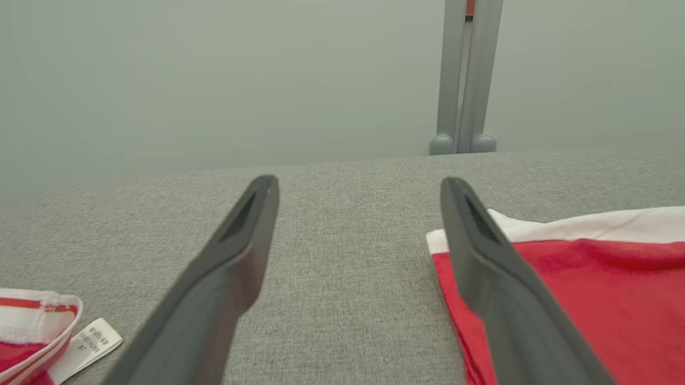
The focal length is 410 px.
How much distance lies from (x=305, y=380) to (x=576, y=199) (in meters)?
0.220

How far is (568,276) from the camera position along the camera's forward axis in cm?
20.3

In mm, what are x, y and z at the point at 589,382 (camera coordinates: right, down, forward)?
(36, 28, 59)

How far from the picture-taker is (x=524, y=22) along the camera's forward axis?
1.802 ft

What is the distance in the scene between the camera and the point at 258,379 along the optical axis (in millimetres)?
184

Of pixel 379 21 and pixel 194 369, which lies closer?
pixel 194 369

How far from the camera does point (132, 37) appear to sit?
55.3 centimetres

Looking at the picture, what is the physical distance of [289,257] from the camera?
0.246 m

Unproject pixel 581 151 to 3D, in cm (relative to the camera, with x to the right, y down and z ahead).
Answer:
(21.0, -3.6, 34.9)

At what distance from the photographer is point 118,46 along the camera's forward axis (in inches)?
22.00

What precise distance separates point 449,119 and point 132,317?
539mm

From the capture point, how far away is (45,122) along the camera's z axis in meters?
0.617

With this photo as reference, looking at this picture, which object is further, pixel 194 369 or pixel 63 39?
pixel 63 39

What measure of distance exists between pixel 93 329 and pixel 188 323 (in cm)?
18.4

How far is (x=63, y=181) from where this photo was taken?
26.72 inches

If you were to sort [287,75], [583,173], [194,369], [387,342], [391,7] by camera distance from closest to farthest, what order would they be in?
[194,369]
[387,342]
[583,173]
[391,7]
[287,75]

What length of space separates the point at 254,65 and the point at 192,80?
97 millimetres

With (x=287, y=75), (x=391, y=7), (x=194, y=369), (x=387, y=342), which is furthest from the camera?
(x=287, y=75)

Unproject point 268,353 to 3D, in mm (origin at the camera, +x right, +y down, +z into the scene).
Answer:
(-34, 75, 194)

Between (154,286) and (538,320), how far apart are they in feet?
0.720

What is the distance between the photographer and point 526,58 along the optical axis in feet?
1.894

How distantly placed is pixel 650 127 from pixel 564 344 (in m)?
0.757
